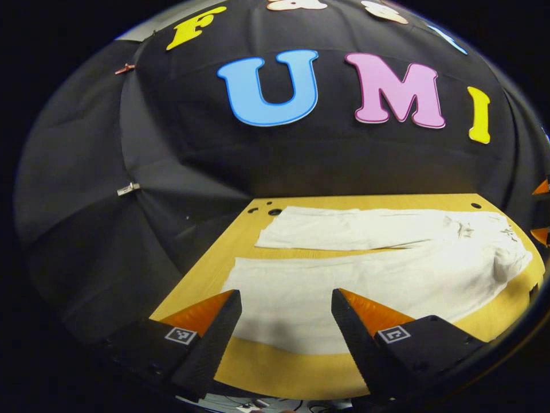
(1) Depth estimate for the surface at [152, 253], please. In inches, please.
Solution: It's 22.9 inches away.
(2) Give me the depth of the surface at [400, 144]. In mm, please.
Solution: Maybe 442 millimeters.
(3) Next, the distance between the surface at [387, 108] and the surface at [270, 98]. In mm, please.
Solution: Estimated: 345 millimeters.
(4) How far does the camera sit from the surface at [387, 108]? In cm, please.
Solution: 38.7 centimeters or so.
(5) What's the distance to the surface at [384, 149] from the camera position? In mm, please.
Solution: Somewhere near 473 millimeters.
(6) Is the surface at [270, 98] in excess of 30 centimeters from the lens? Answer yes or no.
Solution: yes
